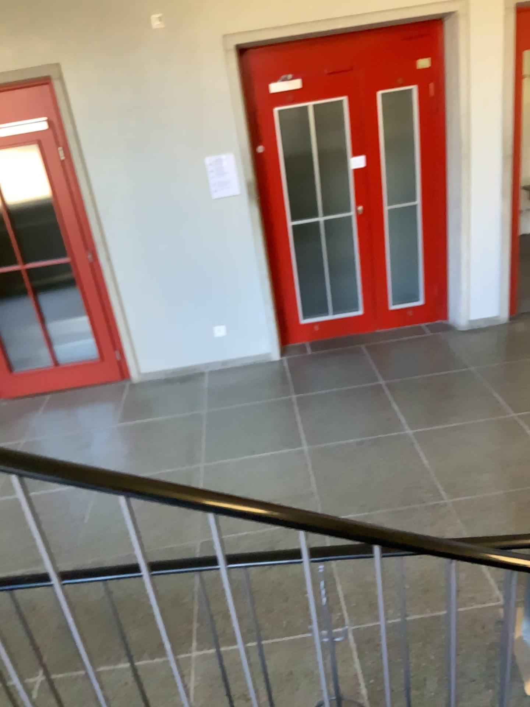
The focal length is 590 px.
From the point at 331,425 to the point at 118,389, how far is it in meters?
1.92

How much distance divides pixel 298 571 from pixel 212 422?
1643mm

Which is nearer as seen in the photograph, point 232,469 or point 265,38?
point 232,469

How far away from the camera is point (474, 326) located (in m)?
4.98

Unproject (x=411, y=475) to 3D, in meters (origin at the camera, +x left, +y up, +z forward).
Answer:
(-0.85, -0.74, 3.40)

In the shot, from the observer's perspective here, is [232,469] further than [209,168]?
No

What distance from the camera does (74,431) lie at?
438cm

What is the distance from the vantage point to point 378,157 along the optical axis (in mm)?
4664

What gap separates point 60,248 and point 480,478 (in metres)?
3.48

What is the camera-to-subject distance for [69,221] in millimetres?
4547

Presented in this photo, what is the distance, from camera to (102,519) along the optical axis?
134 inches

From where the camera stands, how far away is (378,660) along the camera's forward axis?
92.9 inches

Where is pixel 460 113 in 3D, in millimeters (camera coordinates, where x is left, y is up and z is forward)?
(-1448, 1707, 4352)

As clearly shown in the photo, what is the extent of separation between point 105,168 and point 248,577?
3.07m

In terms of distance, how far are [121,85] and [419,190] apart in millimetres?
2395

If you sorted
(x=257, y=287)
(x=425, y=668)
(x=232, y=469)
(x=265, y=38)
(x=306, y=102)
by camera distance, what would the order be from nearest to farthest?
1. (x=425, y=668)
2. (x=232, y=469)
3. (x=265, y=38)
4. (x=306, y=102)
5. (x=257, y=287)

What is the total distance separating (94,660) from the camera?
99.5 inches

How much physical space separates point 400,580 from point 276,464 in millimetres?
1165

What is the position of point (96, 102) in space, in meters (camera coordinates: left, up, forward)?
(1.18, 1.72, 4.18)

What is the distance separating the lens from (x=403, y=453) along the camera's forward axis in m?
3.61

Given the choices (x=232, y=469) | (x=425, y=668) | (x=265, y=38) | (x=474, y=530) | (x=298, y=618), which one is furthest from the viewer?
(x=265, y=38)

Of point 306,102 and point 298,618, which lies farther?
point 306,102

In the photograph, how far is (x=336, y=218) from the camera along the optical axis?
484cm
